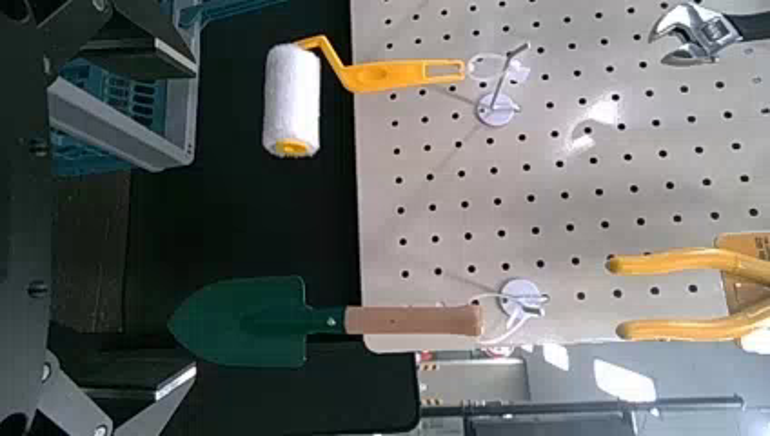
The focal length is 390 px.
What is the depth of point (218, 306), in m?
0.270
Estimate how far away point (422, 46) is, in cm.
39.4
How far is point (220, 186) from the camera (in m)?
0.416
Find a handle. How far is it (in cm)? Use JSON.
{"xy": [367, 320], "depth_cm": 25.6}
